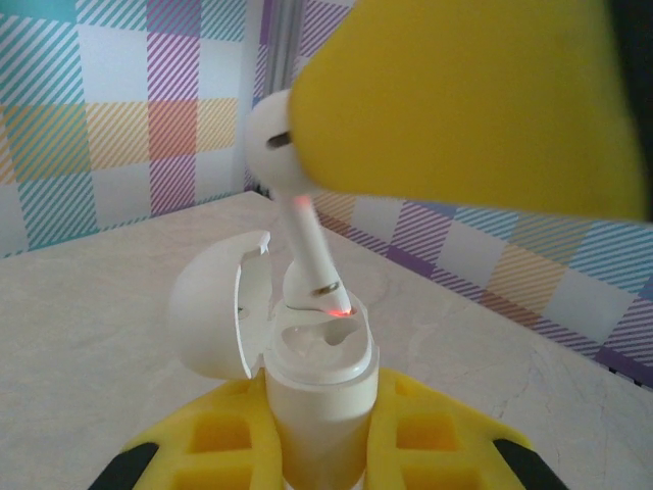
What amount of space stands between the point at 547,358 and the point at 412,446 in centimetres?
51.7

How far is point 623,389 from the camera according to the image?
474mm

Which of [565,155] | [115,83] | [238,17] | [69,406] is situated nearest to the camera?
[565,155]

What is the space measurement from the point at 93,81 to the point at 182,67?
0.440ft

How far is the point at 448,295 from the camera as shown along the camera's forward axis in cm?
58.1

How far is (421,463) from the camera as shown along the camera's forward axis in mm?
56

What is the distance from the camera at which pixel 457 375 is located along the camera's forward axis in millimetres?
441

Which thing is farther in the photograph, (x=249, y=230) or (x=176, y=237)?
(x=249, y=230)

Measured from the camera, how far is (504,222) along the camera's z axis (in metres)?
0.60

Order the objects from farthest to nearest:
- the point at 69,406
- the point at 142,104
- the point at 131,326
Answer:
the point at 142,104, the point at 131,326, the point at 69,406

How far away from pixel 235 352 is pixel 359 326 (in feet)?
0.09

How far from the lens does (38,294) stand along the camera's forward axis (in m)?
0.42

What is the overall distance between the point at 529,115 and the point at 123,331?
1.438ft

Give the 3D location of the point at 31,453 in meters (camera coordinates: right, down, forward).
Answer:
(-0.208, 0.149, 0.285)

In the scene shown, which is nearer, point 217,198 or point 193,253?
point 193,253

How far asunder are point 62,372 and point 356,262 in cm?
39.6

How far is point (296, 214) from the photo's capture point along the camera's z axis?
6.4 cm

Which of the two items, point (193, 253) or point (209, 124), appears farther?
point (209, 124)

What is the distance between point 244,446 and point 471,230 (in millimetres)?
620

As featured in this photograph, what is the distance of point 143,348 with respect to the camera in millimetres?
389

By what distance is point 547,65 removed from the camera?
0.03 metres

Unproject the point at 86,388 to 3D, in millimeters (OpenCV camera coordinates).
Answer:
(-200, 121, 339)

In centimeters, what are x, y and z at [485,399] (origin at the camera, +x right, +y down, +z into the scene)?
(17.2, 16.1, 41.7)
